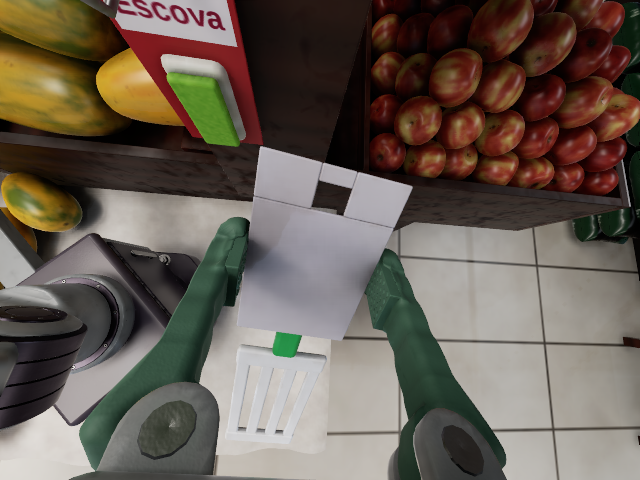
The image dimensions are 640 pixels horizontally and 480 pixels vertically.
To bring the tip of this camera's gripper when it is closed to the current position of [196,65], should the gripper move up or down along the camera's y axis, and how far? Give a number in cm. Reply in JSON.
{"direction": "up", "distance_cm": 12.8}

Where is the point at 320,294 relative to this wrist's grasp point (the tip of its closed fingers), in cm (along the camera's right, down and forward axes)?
(0.5, 2.2, 0.2)

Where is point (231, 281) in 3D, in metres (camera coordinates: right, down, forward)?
(-0.036, 0.017, 0.096)

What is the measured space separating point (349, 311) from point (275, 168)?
0.310 ft

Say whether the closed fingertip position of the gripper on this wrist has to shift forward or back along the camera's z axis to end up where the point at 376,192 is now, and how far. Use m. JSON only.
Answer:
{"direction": "back", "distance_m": 0.027}

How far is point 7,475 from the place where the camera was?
0.99 m

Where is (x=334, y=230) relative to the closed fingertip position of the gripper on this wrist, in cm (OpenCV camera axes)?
(1.2, -1.4, -1.8)

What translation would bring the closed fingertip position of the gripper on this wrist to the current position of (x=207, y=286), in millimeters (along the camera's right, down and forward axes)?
(-34, 7, -53)

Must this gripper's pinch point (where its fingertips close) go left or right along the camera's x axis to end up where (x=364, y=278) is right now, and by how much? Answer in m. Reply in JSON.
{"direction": "right", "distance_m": 0.030}

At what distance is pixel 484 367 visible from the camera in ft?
4.30

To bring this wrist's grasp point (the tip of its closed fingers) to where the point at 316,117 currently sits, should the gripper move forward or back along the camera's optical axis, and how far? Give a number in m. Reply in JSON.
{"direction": "forward", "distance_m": 0.113}

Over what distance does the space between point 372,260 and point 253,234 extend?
6.4cm

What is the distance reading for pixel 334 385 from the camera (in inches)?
47.30

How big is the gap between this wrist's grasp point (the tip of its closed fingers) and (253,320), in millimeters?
55

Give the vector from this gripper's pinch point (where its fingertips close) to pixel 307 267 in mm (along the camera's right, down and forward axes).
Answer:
(-2, 5, -8)

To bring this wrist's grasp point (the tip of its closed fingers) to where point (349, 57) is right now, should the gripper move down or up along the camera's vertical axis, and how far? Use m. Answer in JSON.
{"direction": "up", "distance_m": 0.149}

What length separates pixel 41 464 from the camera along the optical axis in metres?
1.01

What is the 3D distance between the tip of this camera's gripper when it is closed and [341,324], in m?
0.05

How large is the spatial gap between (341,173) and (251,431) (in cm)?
25.7

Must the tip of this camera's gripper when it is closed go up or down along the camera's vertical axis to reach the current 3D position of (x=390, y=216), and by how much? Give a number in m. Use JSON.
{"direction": "up", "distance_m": 0.021}
